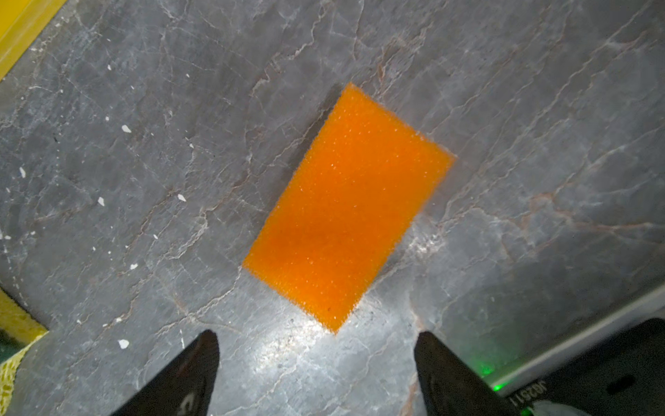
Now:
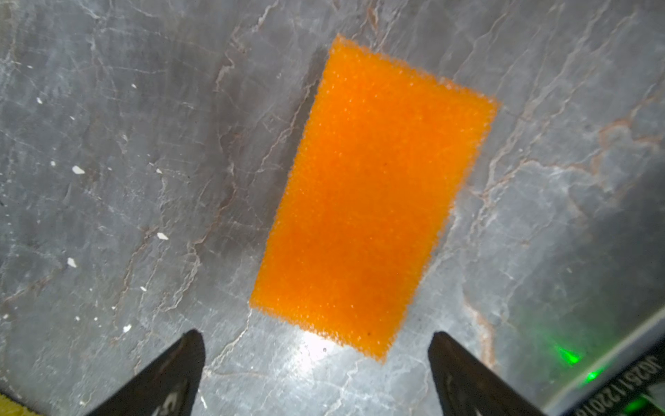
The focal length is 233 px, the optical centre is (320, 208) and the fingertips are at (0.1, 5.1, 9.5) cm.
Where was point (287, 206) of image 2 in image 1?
[288, 196]
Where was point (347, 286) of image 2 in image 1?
[320, 269]
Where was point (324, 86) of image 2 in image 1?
[333, 115]
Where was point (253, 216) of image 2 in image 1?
[258, 199]
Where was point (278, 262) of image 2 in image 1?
[271, 238]
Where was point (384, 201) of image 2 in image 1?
[360, 210]
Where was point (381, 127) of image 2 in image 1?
[368, 155]
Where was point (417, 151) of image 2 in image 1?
[391, 179]
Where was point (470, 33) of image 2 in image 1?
[450, 102]
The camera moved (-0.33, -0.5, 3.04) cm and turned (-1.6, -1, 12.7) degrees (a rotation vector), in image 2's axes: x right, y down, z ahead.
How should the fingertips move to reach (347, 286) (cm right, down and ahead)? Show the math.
In image 1: (320, 269)
Lens distortion: small
Without the rotation = (320, 269) rotated by (1.6, 1, -12.7) degrees = (337, 260)
Shift in y = 260 - 286 = -26 px
Pixels from centre = 260 - 208 = 52 px
Depth = (focal length · move down - pixels from centre · move ahead) / shift = (233 · (-0.5) - 52 · 3.04) / (-26) = (-116.5 - 158.08) / (-26) = -274.58 / (-26) = 10.6 cm
Right of the camera ≈ 1.2 cm
Down from the camera ≈ 3.3 cm
Offset = (right, down, depth) - fingertips = (1.2, 3.3, 10.6) - (0.1, 5.1, 9.5) = (1.1, -1.8, 1.1) cm
If I closed now, would that point be between the fingertips? no
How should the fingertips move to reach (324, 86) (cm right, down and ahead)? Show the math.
In image 1: (333, 115)
Lens distortion: small
Without the rotation = (333, 115) rotated by (1.6, 1, -12.7) degrees = (315, 106)
Shift in y = 106 - 86 = 20 px
Pixels from centre = 106 - 208 = -102 px
Depth = (focal length · move down - pixels from centre · move ahead) / shift = (233 · (-0.5) - (-102) · 3.04) / 20 = (-116.5 - (-310.08)) / 20 = 193.58 / 20 = 9.7 cm
Right of the camera ≈ 0.2 cm
Down from the camera ≈ -4.8 cm
Offset = (right, down, depth) - fingertips = (0.2, -4.8, 9.7) - (0.1, 5.1, 9.5) = (0.1, -9.9, 0.2) cm
If I closed now, would that point be between the fingertips? no
